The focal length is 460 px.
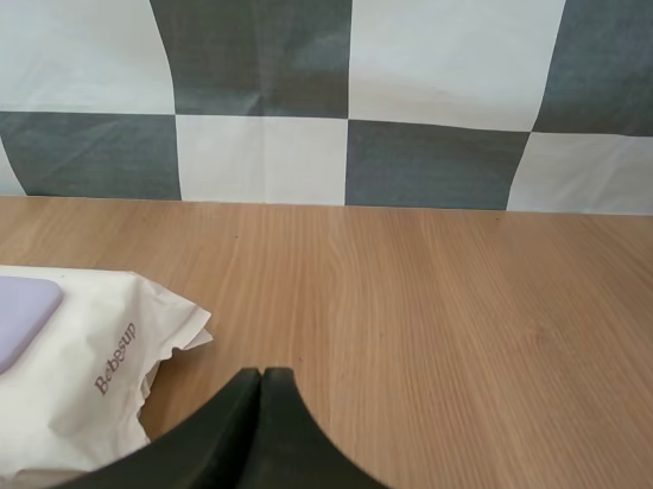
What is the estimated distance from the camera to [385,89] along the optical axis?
38.8 cm

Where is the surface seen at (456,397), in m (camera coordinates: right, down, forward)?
(0.073, 0.086, 0.257)

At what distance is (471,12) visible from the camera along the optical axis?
0.350 metres

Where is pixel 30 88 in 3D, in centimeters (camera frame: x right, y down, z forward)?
(-25.6, -13.5, 39.4)

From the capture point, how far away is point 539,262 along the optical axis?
0.375m

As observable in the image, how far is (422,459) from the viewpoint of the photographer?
0.224 metres

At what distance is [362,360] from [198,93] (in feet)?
0.885

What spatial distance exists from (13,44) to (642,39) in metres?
0.496

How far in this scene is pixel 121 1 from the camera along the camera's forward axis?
354 mm

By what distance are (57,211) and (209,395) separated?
26.5 centimetres

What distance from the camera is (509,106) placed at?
1.265 feet

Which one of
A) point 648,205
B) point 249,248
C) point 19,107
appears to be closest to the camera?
point 249,248

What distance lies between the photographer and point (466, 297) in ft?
1.095

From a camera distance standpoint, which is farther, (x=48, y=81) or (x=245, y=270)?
(x=48, y=81)

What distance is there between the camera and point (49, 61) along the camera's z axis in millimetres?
384

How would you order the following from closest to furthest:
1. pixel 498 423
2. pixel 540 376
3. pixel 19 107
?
pixel 498 423
pixel 540 376
pixel 19 107

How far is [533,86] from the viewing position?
37.5 cm

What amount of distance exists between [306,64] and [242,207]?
13.9 centimetres

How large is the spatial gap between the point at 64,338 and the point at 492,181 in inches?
14.48

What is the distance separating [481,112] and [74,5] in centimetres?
33.7

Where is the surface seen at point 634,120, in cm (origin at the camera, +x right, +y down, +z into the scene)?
(25.4, -10.2, 38.4)

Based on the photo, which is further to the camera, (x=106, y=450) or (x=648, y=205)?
(x=648, y=205)

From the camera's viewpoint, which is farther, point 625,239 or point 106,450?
point 625,239
